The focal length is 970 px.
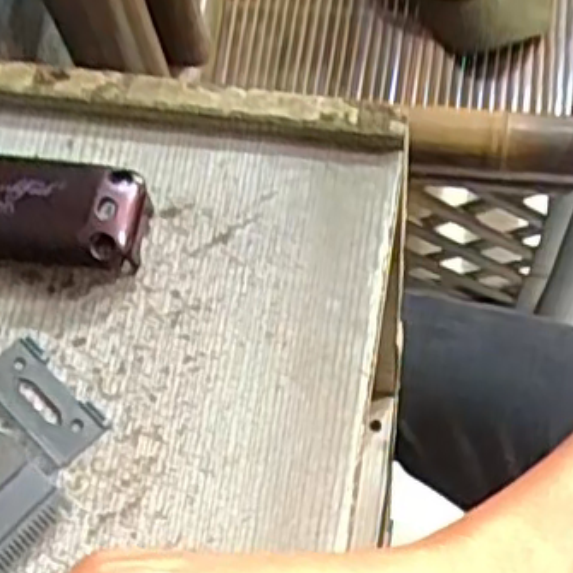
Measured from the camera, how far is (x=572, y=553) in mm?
240

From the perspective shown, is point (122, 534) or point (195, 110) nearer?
point (122, 534)

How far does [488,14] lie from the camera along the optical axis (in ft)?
3.169

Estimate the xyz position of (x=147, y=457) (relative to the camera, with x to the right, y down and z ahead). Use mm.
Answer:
(-41, 50, 284)

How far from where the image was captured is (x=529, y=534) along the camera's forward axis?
0.795 feet

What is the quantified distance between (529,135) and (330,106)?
0.552 meters

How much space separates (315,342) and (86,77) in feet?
0.370

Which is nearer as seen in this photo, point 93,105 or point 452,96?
point 93,105

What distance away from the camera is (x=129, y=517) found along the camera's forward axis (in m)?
0.278

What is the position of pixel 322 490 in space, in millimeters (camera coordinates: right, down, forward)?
(10, 59, 276)

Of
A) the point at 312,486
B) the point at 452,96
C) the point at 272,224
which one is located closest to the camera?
the point at 312,486

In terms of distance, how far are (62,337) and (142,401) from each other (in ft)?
0.107

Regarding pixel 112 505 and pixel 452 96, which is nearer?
pixel 112 505

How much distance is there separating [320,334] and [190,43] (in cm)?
70.4

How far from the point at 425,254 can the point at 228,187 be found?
74.2cm

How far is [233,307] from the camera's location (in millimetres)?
299

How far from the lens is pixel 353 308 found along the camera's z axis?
0.297 meters

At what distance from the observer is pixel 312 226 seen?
0.307 metres

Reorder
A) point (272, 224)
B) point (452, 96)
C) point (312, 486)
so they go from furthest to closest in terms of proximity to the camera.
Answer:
point (452, 96), point (272, 224), point (312, 486)

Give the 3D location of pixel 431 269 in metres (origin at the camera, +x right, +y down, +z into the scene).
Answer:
(0.161, -0.019, 1.068)

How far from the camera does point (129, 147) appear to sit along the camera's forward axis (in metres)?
0.322

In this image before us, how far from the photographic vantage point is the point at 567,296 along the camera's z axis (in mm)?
1109

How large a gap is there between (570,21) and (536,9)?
52 mm
